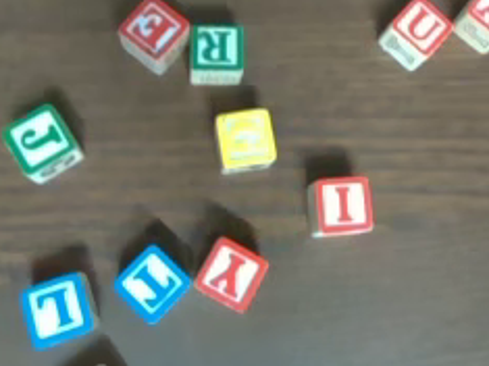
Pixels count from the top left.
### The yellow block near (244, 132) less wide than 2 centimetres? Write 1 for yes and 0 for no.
0

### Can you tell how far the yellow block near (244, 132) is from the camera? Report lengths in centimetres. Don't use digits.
thirty-eight centimetres

